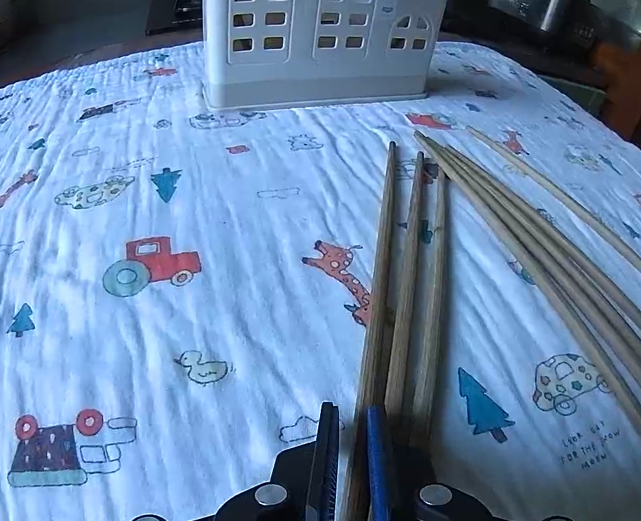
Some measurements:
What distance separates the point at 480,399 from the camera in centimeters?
13.8 cm.
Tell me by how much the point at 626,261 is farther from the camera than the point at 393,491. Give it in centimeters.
13.4 cm.
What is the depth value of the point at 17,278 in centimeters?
16.2 cm.
